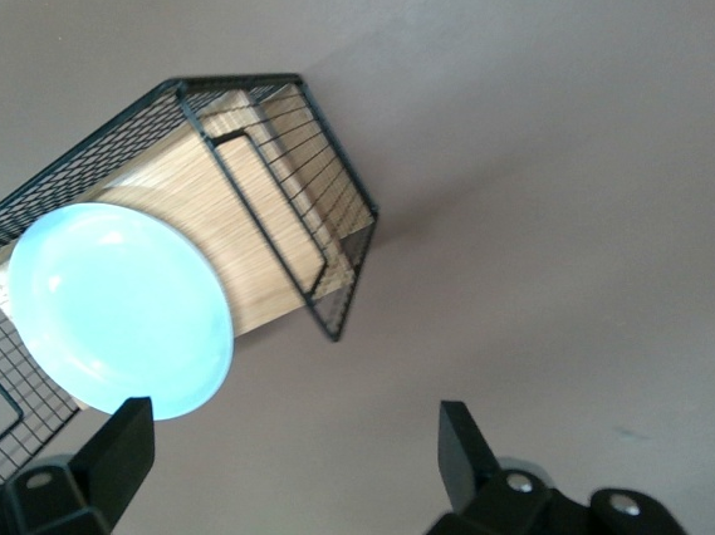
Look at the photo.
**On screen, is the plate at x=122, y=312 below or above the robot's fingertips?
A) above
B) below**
A) above

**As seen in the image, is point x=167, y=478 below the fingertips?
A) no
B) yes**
B) yes

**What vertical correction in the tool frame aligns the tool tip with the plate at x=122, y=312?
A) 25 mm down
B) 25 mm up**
A) 25 mm down

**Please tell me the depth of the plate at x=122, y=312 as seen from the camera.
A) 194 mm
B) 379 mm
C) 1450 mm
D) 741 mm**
B) 379 mm

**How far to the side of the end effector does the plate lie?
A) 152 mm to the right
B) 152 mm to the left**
B) 152 mm to the left

